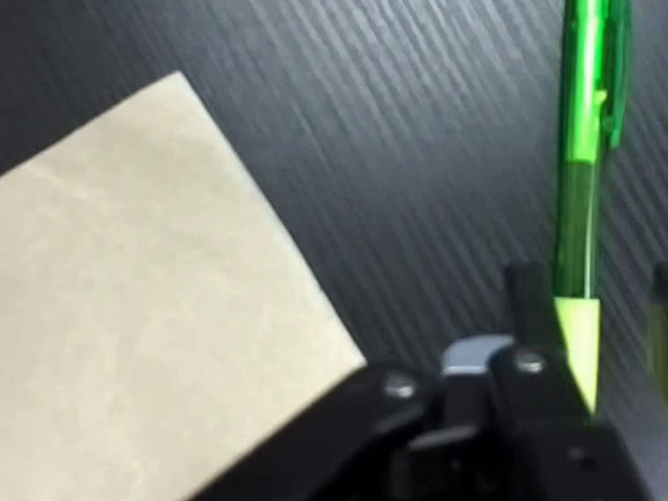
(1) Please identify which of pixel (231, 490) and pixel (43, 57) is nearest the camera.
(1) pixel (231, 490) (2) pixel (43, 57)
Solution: 1
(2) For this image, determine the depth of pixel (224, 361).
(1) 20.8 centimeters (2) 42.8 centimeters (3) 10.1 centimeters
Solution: 1
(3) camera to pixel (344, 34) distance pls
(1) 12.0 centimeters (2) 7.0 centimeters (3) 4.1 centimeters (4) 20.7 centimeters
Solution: 4
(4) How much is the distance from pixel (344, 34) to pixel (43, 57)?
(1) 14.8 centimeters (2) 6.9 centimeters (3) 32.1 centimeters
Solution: 2
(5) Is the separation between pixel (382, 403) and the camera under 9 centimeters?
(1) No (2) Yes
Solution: 1
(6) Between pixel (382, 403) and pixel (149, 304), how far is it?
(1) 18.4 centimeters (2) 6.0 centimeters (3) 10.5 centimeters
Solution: 3
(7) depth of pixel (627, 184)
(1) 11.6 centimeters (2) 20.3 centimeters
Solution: 2
